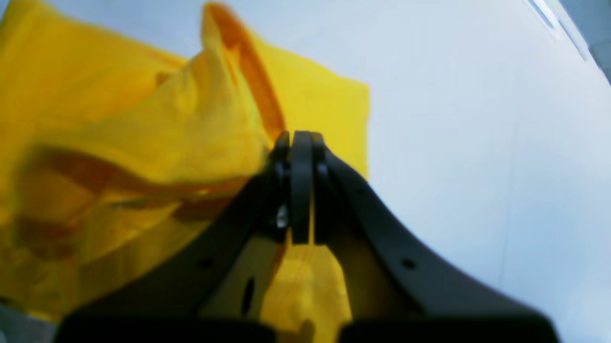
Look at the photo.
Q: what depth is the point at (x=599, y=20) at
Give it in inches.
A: Depth: 21.9 in.
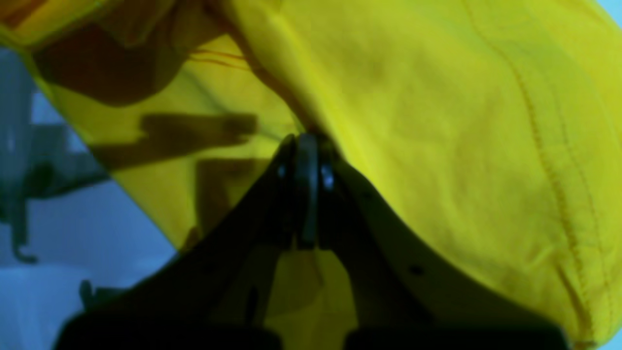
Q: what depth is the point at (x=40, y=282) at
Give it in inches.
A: Depth: 4.7 in.
